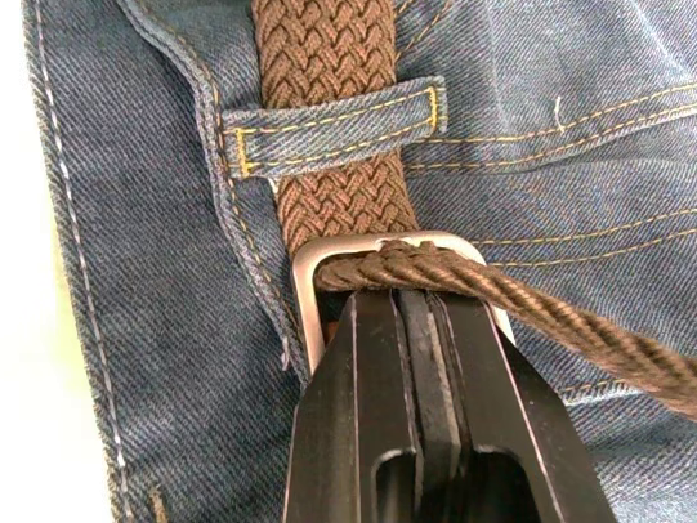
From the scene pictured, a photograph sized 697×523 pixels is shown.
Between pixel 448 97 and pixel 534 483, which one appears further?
pixel 448 97

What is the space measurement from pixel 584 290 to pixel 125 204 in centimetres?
9.9

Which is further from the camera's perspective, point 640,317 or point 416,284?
point 640,317

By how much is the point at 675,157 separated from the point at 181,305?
0.430 ft

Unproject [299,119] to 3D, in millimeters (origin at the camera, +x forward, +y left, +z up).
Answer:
(102, 10, 28)

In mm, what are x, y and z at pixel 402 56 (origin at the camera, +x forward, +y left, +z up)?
(116, -12, 47)

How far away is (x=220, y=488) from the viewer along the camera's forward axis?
86 mm

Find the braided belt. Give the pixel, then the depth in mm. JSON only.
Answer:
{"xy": [335, 45], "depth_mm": 105}

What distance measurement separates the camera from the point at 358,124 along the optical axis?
0.106 m

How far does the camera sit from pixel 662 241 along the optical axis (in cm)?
12.0

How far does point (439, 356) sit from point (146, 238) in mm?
61

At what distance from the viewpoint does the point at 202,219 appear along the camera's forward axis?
0.102 meters

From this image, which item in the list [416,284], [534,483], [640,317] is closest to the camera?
[534,483]

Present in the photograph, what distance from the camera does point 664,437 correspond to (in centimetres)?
10.2

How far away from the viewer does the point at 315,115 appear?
0.103m

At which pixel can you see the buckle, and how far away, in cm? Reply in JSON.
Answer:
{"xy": [307, 291], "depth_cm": 9.0}

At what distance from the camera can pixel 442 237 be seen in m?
0.096

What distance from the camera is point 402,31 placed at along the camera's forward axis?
11.6 cm

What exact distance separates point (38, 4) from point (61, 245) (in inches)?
1.94
